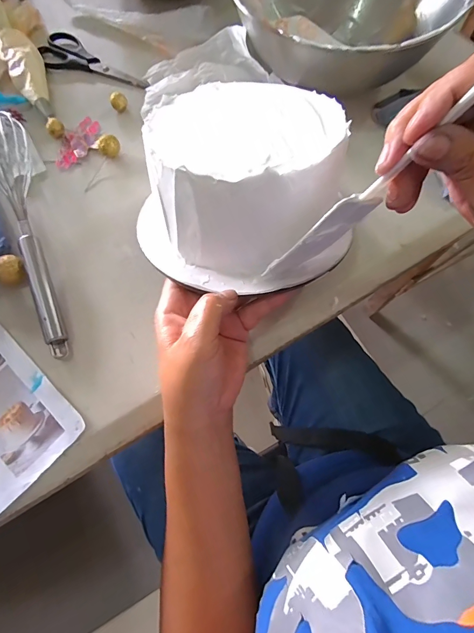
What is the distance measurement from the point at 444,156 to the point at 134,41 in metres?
0.456

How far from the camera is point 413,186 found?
8.11 inches

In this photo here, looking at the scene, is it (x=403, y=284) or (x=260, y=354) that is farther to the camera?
(x=403, y=284)

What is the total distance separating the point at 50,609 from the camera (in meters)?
1.026

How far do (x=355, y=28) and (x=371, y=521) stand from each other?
0.550 metres

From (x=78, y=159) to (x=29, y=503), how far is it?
342 mm

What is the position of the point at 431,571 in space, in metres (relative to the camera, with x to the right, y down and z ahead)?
(0.110, 0.145, 0.198)

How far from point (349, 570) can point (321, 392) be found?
0.320m

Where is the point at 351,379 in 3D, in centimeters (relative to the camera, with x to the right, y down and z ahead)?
(17.3, 9.4, 52.5)

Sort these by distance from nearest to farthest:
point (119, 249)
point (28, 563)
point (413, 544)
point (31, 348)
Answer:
1. point (413, 544)
2. point (31, 348)
3. point (119, 249)
4. point (28, 563)

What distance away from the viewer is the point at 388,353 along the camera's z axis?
108.2 centimetres

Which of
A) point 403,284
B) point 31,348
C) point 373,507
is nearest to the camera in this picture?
point 373,507

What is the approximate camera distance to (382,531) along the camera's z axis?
22.2cm

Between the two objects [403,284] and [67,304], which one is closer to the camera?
[67,304]

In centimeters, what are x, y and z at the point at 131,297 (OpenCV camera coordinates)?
(-9.9, -1.8, 33.0)

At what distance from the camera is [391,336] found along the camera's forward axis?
1.084 m

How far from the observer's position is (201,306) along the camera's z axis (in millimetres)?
242

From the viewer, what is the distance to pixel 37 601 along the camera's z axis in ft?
3.318

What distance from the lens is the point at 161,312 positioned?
0.269 metres

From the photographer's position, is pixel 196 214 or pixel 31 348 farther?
pixel 31 348

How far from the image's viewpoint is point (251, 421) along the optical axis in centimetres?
95.0

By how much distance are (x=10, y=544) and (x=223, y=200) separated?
125.9 cm

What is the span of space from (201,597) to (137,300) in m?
0.245
